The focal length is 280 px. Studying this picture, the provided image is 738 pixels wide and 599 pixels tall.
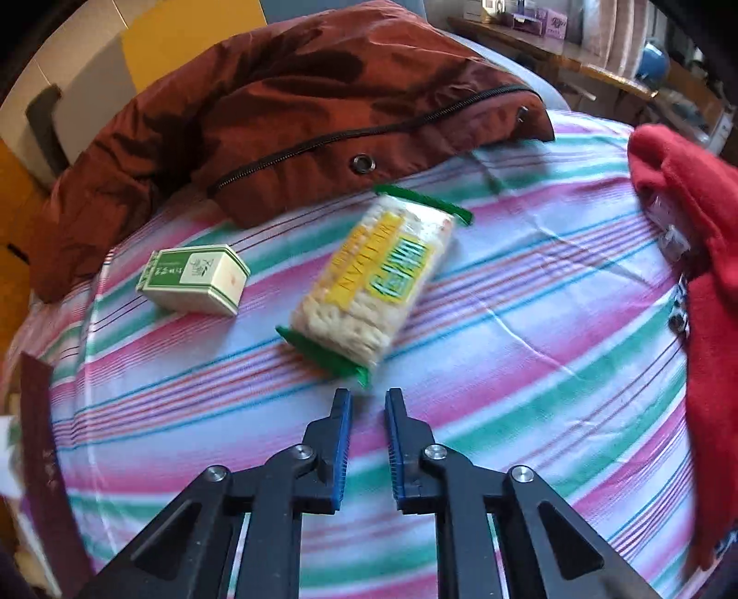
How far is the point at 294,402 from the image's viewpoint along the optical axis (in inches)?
5.16

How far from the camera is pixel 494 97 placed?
13.7 centimetres

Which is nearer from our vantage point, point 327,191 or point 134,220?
point 327,191

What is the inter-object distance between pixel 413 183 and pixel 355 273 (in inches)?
3.50

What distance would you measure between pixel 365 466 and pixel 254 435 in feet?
0.187

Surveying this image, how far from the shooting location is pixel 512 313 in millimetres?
133

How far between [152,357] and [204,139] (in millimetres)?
166

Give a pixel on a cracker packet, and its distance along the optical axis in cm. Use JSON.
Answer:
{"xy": [375, 280], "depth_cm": 12.8}

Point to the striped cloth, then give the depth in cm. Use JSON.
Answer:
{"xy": [508, 323], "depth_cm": 13.2}

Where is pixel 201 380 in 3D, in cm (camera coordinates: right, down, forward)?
(-9.5, 3.3, 14.1)

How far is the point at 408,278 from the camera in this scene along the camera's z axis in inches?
4.97

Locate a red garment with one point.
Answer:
[691,221]

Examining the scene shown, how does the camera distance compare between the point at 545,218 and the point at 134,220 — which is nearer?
the point at 545,218

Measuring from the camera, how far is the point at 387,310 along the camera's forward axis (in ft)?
0.402

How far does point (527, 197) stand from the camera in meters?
0.157

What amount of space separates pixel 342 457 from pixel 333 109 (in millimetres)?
200

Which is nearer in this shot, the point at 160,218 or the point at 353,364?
the point at 353,364

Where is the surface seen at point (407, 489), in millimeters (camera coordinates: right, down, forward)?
(11, 45, 67)

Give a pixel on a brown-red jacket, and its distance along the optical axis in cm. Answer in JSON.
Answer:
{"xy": [295, 105], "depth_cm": 14.5}

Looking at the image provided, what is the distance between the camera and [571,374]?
0.384ft

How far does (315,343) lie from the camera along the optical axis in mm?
129
